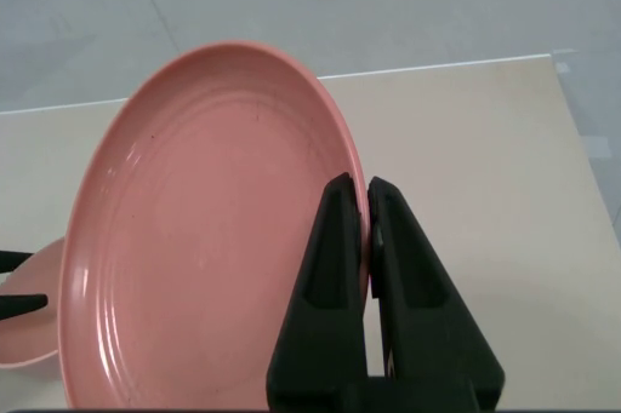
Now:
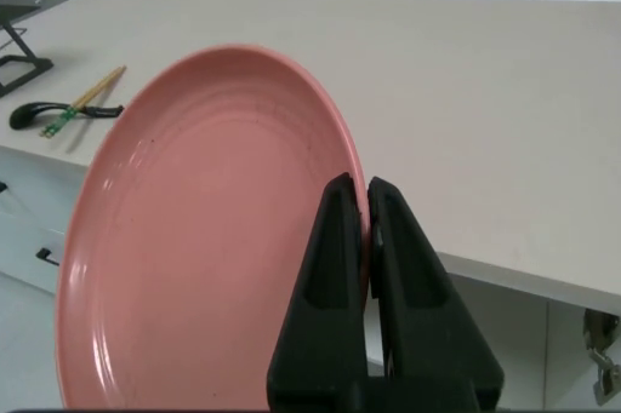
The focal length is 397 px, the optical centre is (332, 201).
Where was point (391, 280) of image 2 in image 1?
on the gripper
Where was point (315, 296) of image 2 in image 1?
on the gripper
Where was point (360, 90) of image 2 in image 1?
hidden
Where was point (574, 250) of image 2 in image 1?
out of view
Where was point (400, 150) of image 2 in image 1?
hidden
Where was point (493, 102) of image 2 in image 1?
hidden
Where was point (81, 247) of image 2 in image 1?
moved
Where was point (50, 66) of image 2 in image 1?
out of view
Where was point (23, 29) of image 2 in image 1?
out of view
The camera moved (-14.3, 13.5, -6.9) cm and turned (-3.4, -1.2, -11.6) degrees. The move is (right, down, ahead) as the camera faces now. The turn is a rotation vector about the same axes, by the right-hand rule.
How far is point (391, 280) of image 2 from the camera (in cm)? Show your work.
Match in image 1: it moves with the camera, so can't triangulate
Estimated depth ≈ 8.4 cm
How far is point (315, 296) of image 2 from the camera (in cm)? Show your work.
Match in image 1: it moves with the camera, so can't triangulate
Estimated depth ≈ 8.1 cm
